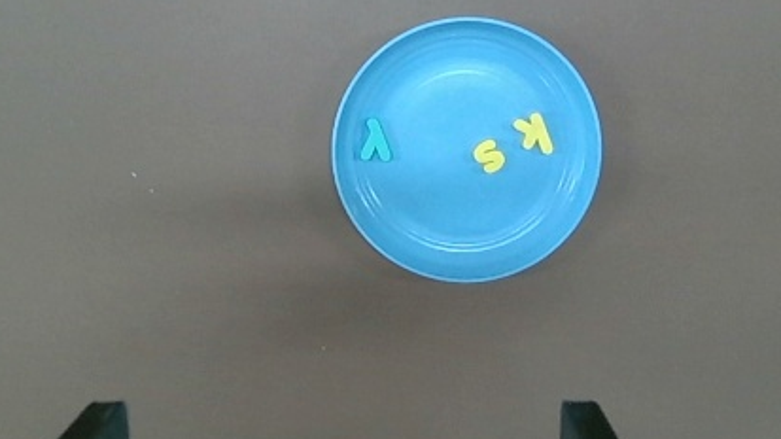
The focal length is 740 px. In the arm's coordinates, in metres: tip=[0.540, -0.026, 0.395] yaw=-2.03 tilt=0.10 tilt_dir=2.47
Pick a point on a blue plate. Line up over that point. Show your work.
Blue plate: at (466, 127)
Where the gripper would land: (390, 127)
Offset right in the picture ~ 0.057 m
Offset up in the picture ~ -0.002 m
Picture right, in the arm's axes = (cos(yaw), sin(yaw)) = (cos(-2.03), sin(-2.03)) = (-0.443, -0.896)
Picture up, in the arm's axes = (-sin(yaw), cos(yaw)) = (0.896, -0.443)
Move = offset right * picture right + offset up * picture up = 0.057 * (-0.443, -0.896) + (-0.002) * (0.896, -0.443) = (-0.027, -0.050) m
Target = tip + move = (0.540, -0.026) + (-0.027, -0.050) = (0.513, -0.076) m
Length of the move = sqrt((-0.027)**2 + (-0.050)**2) = 0.057 m
Lined up already (within 0.02 m)? 0.057 >= 0.02, so no
